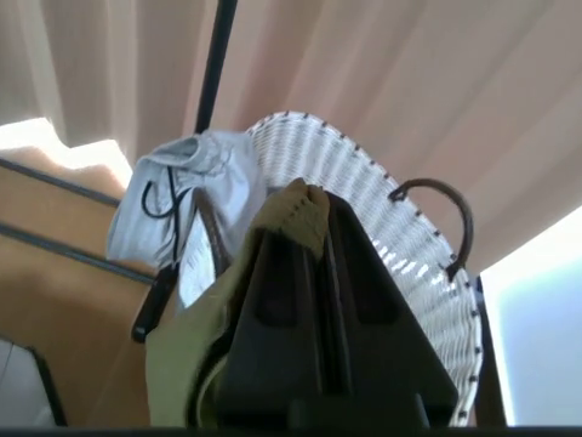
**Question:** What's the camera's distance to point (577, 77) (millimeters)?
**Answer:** Looks like 739 millimeters.

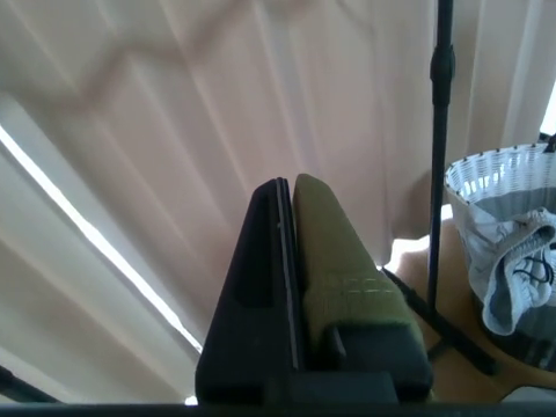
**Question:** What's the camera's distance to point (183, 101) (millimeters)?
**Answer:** Looks like 584 millimeters.

